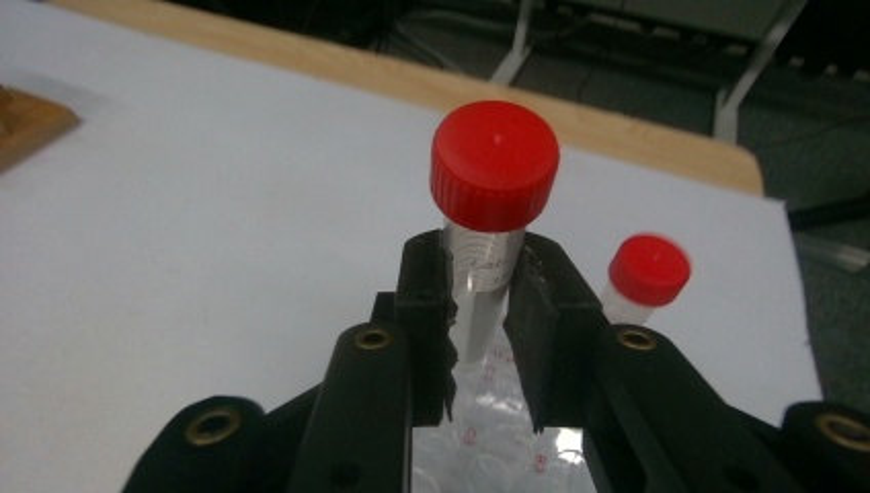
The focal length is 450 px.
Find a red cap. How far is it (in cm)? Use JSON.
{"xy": [493, 142], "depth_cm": 5.9}
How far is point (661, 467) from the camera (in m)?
0.048
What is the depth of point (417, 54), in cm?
168.0
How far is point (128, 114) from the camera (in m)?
0.368
